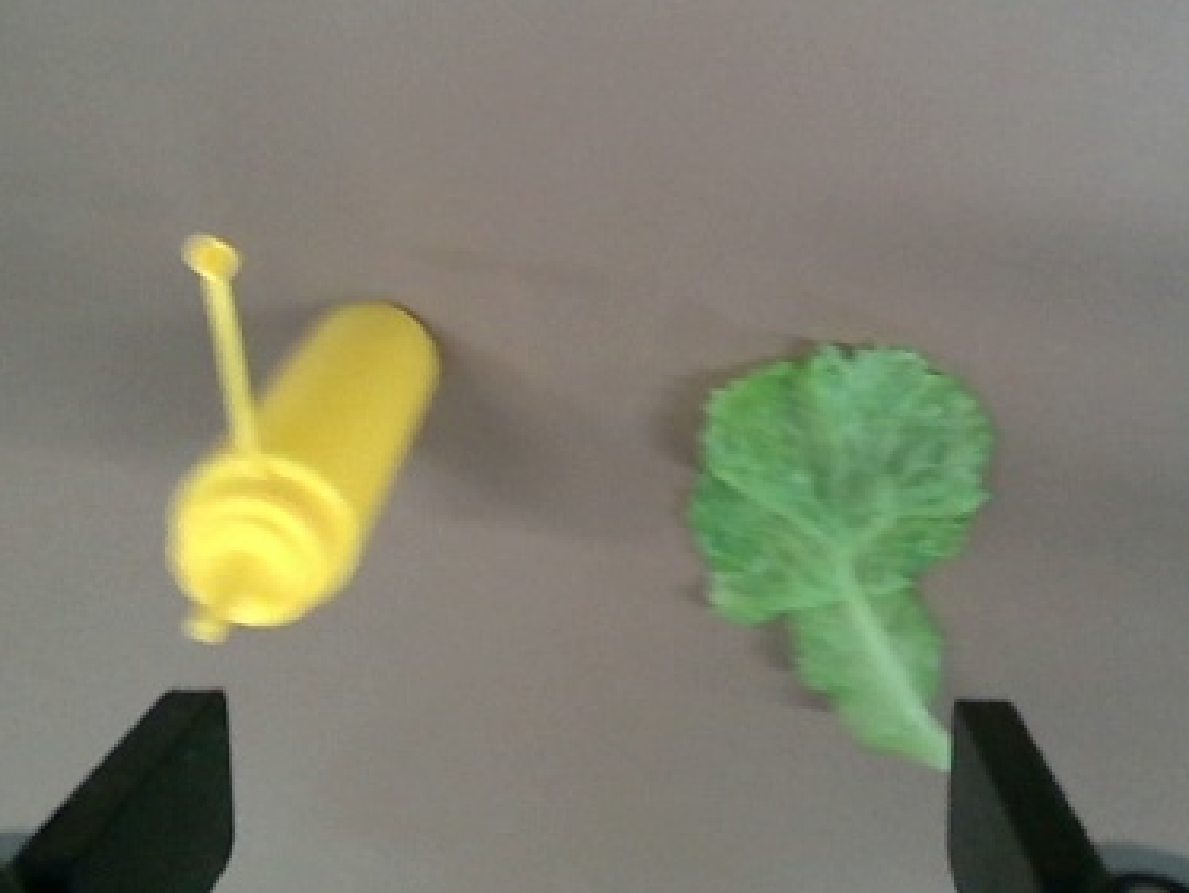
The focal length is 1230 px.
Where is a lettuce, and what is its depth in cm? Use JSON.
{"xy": [847, 456], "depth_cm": 45.5}
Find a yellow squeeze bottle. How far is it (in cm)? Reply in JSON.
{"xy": [274, 513], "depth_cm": 31.5}
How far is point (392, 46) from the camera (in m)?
0.42
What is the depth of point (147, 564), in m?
0.48
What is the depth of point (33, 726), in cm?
50.2
